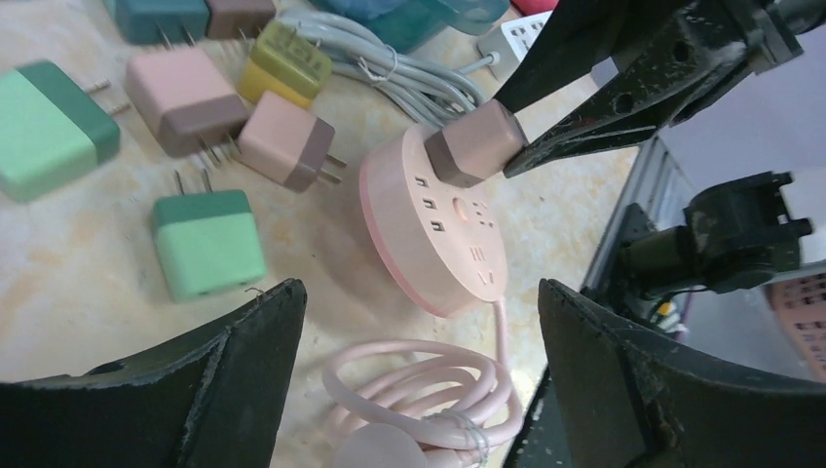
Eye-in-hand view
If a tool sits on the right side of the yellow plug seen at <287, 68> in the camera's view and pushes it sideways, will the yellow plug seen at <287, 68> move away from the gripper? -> yes
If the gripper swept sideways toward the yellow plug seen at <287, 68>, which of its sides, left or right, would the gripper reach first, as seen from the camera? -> right
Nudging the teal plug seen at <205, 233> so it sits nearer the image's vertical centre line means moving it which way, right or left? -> right
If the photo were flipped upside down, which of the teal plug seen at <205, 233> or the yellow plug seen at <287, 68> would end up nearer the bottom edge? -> the yellow plug
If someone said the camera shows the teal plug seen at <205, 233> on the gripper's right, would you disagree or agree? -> disagree
